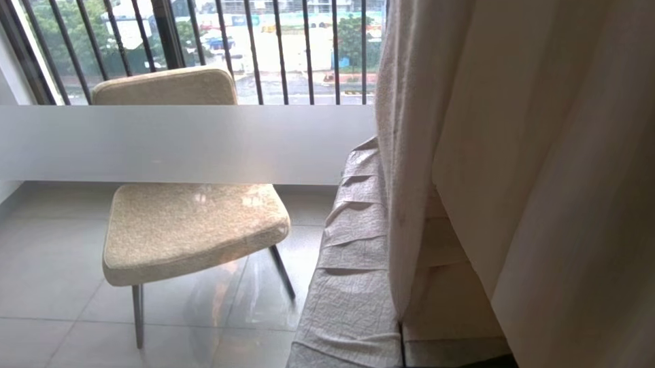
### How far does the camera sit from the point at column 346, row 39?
~1.85 m

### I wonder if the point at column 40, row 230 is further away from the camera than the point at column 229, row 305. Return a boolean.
true

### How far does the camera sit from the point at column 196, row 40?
~1.96 m

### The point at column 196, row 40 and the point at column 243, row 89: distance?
~0.29 m

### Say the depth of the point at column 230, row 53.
~1.96 m

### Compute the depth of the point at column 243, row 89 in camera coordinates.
~2.05 m

